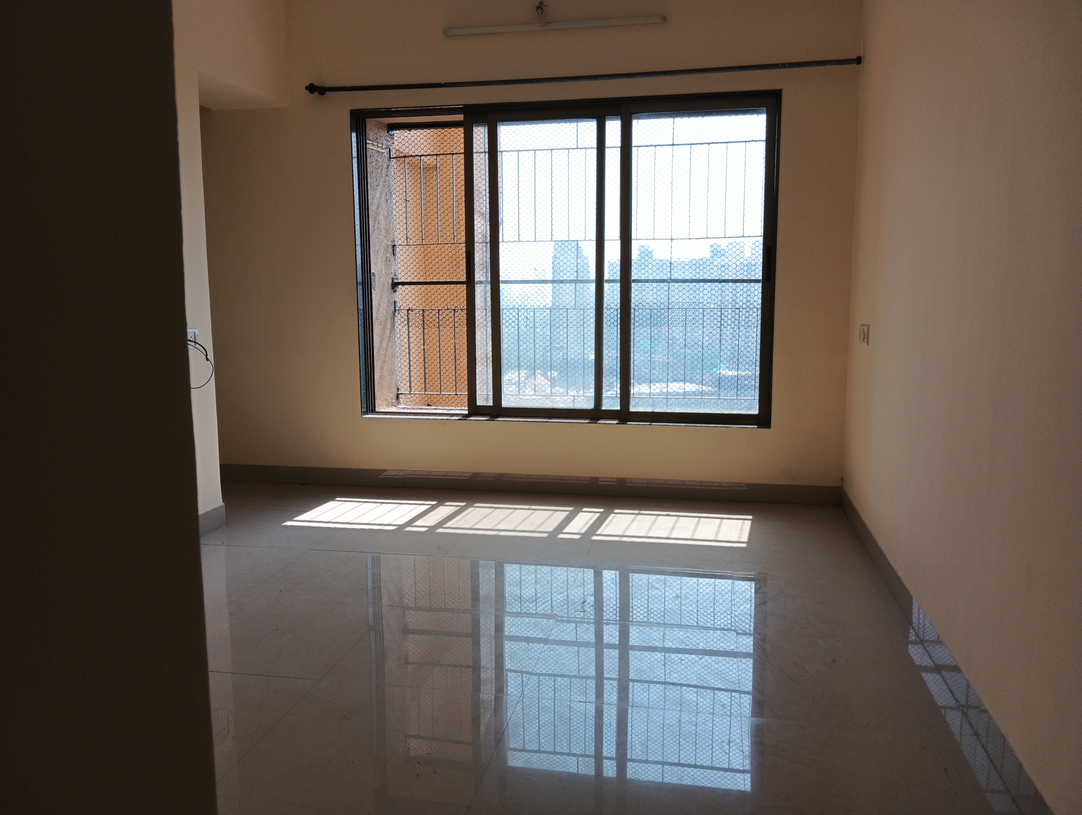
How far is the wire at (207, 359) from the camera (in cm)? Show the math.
Edge pixels: (195, 338), (199, 388)
Real size ≈ 22.6 cm
Size in the image = √((199 - 195)² + (388 - 338)²) = 50 px
Focal length ≈ 880 px
Distance = focal length × real size / size in the image = 880 × 22.6 / 50 = 397.8 cm
